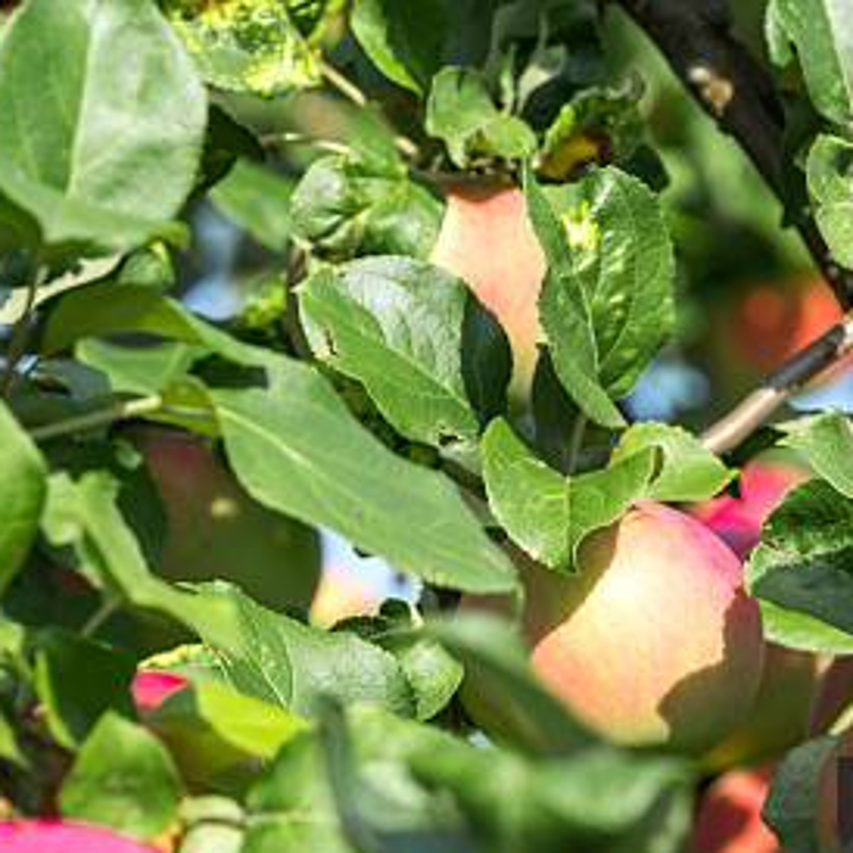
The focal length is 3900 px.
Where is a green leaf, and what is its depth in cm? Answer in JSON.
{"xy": [353, 480], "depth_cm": 85.0}
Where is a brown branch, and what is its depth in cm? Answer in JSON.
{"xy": [795, 378], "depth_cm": 101.6}
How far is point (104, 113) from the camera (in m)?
0.864
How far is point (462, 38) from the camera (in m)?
1.082
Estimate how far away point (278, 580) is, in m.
1.108
